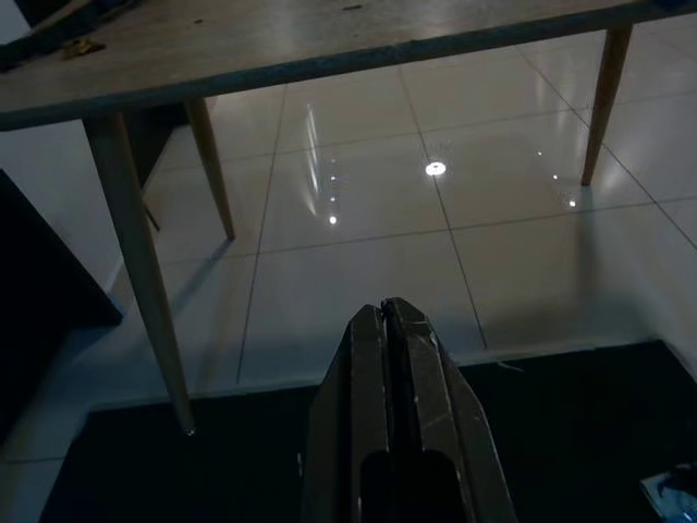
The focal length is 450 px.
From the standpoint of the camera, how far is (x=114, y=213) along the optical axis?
1.980 ft

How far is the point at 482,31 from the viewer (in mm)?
384

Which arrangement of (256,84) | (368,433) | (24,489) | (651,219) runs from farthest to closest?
(651,219), (24,489), (256,84), (368,433)

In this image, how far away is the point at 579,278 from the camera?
1.05 metres

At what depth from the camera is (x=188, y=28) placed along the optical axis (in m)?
0.54

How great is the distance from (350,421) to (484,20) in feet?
1.38

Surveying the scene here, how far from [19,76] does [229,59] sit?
0.27 meters

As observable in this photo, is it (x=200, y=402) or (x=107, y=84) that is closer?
(x=107, y=84)

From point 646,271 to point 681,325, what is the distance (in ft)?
0.50

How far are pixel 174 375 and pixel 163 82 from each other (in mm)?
541

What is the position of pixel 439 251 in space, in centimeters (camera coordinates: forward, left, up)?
(117.3, -22.3, 2.7)

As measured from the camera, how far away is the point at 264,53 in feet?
1.40

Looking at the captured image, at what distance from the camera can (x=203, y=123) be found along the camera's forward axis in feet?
3.18

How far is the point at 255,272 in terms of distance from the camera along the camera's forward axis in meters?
1.21

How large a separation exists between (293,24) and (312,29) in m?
0.04

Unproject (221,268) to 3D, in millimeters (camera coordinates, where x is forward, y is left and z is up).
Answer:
(1238, 367, -20)

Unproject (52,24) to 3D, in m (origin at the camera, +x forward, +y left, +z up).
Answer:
(0.568, 0.386, 0.304)

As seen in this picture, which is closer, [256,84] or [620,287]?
[256,84]

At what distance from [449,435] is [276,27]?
0.51 m

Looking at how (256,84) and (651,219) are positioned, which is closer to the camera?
(256,84)

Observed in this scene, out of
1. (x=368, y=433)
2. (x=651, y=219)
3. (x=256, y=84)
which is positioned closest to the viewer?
(x=368, y=433)

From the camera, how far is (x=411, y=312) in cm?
9.1

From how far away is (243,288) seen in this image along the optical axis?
1.18 metres
